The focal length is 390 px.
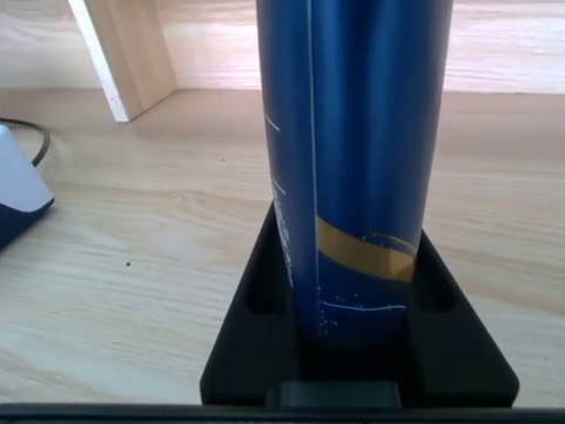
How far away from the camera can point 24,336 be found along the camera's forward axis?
0.720 feet

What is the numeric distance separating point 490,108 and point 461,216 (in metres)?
0.172

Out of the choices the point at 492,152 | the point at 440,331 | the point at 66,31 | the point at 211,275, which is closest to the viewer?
the point at 440,331

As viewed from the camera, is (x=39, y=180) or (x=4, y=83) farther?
(x=4, y=83)

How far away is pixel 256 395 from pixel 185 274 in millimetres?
184

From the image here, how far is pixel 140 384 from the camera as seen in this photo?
186mm

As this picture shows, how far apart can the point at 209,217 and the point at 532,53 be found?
0.333 metres

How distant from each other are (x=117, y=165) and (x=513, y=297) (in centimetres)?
33.5

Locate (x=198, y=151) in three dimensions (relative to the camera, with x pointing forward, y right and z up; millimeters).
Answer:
(371, -77, 56)

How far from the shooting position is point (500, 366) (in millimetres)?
66

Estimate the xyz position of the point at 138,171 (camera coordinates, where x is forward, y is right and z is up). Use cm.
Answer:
(35.3, -12.6, 3.5)

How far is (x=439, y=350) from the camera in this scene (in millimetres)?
70

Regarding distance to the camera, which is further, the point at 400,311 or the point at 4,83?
the point at 4,83

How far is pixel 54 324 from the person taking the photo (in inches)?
8.77

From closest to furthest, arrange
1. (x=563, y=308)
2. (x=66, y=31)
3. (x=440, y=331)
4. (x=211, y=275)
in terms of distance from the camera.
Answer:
(x=440, y=331), (x=563, y=308), (x=211, y=275), (x=66, y=31)

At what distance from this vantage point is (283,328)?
76mm

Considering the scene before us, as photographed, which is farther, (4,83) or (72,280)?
(4,83)

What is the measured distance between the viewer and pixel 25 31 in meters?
0.555

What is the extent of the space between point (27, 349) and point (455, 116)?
36.8cm

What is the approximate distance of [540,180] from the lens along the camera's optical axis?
0.265 metres

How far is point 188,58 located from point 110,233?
0.293m

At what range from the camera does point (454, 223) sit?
0.245 meters

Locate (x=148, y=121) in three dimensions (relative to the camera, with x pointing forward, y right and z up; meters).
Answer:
(0.446, -0.149, 0.101)
